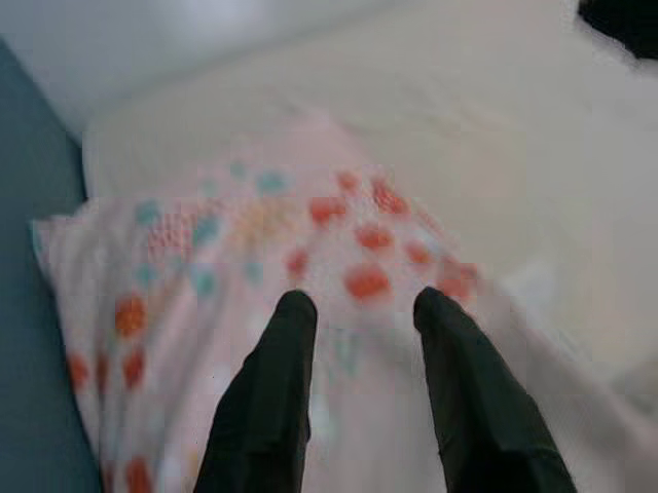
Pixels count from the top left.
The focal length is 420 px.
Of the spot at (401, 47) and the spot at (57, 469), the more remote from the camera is the spot at (401, 47).
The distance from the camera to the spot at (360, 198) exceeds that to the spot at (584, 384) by 0.097 m.
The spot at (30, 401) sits 0.282 m from the camera.
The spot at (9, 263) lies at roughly 0.345 m from the camera.
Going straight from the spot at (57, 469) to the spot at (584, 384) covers 0.334 m.
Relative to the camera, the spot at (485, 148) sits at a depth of 0.573 m.
